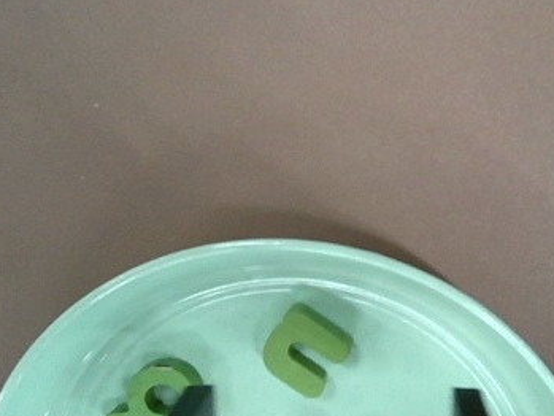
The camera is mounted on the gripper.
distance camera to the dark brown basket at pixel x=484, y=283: not in the image
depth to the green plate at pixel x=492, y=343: 0.176 m
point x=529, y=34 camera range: 0.179 m
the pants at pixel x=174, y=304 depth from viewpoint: not visible
